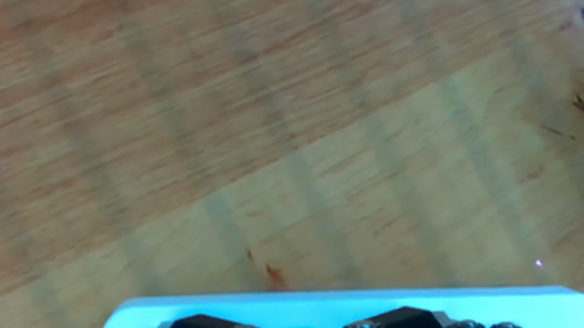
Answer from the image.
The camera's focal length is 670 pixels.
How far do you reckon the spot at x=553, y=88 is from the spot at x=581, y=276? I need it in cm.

9.0 cm

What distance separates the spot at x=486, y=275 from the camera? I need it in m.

0.312 m

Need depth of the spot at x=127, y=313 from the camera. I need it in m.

0.266 m

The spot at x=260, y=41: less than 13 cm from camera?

No

